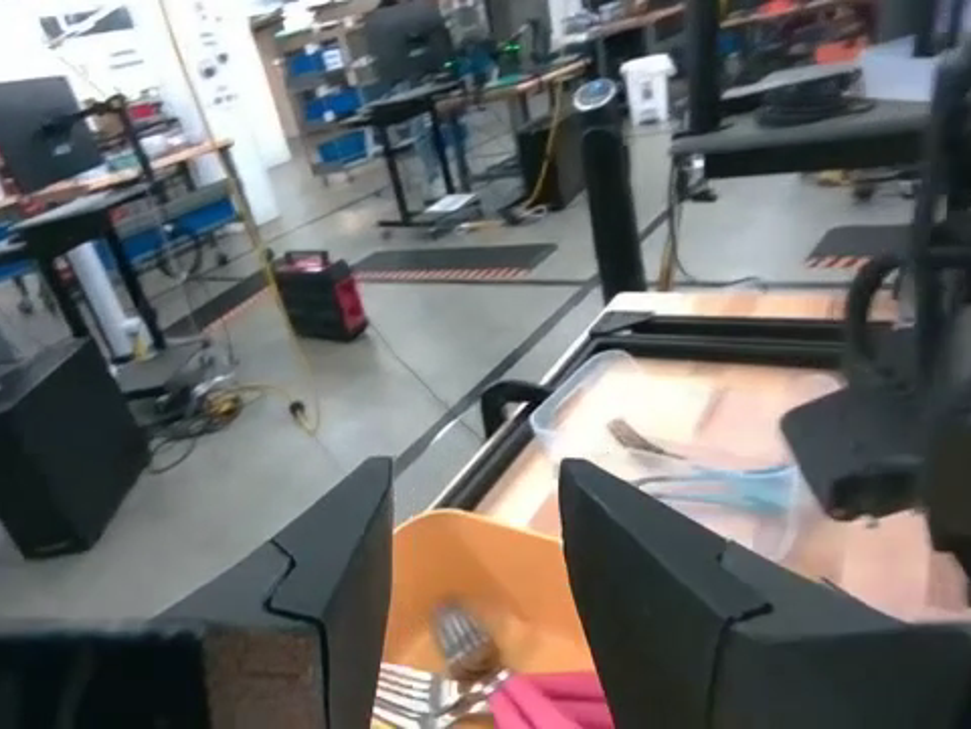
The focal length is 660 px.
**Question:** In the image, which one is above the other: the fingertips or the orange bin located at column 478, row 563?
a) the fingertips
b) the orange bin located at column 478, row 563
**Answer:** a

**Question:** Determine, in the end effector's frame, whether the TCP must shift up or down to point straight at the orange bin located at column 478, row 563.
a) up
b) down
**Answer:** b

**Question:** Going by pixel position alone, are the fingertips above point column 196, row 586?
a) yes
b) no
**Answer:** a

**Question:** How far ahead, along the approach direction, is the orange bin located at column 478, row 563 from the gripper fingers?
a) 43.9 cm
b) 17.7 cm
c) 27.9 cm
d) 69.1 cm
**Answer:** c

